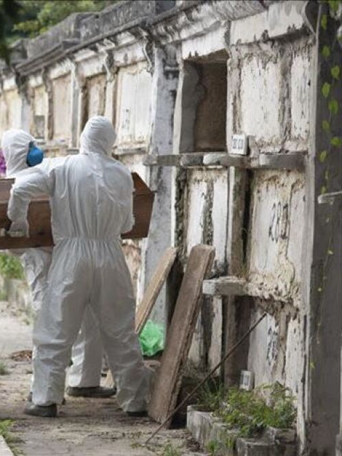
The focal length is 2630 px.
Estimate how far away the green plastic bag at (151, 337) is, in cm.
1792.9
